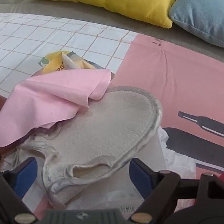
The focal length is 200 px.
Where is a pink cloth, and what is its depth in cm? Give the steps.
Pixel: (50, 102)
Edge pixels: (37, 75), (57, 122)
Apparent size = sqrt((57 - 37)^2 + (122 - 75)^2) = 51 px
True size: about 6.0 cm
Distance = focal length * true size / apparent size = 200 * 6.0 / 51 = 23.5 cm
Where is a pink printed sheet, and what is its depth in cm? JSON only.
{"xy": [193, 84], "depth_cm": 29.7}
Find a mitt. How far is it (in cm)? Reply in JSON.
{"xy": [103, 134], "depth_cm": 19.7}
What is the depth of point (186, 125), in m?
0.249
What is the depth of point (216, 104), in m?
0.269
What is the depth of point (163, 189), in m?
0.075
